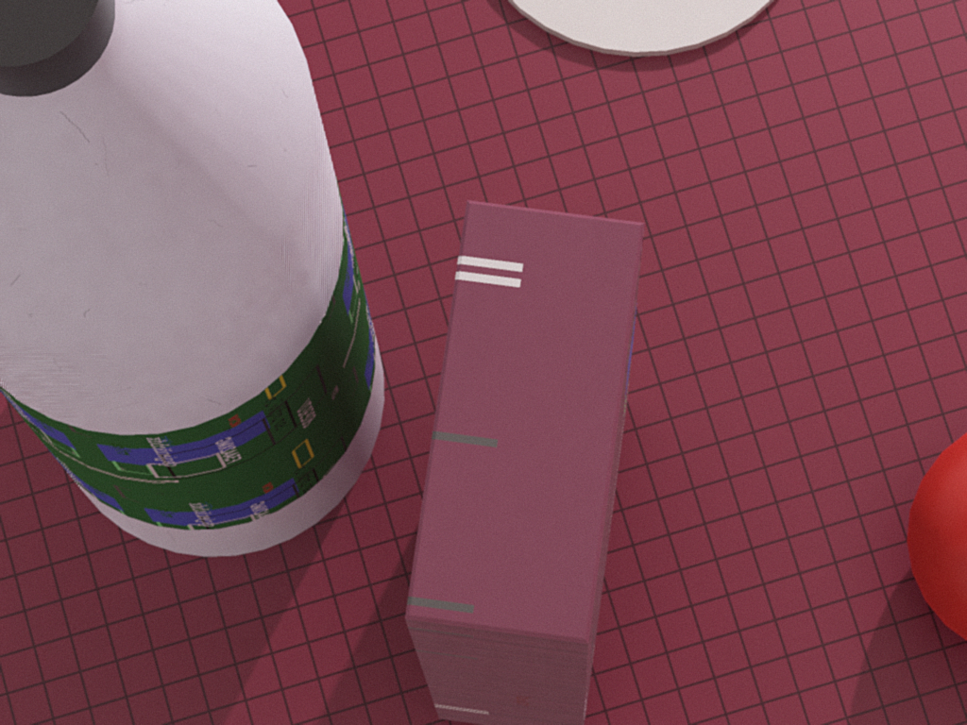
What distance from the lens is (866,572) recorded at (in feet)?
2.589

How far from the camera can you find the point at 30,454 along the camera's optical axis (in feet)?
2.631

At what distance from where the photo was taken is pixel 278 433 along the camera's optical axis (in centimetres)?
68.5

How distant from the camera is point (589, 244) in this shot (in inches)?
24.69

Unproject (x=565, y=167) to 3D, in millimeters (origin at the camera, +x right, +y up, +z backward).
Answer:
(22, 52, -816)

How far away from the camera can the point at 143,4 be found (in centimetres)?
53.3

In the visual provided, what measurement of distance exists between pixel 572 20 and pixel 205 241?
11.12 inches

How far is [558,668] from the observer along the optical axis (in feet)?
2.143

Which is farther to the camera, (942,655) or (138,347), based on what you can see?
(942,655)

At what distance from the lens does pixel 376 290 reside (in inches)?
31.88

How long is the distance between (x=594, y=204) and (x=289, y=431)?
154 millimetres

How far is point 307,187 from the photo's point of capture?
578 millimetres

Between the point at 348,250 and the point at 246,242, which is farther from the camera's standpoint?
the point at 348,250

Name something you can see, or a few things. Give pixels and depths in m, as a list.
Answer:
- box [524, 464]: 0.617 m

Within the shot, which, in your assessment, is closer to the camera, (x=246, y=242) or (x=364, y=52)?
(x=246, y=242)

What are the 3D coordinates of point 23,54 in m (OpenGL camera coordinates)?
(-0.076, 0.051, -0.499)

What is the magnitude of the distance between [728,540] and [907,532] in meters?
0.050

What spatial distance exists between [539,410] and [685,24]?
22.9 cm
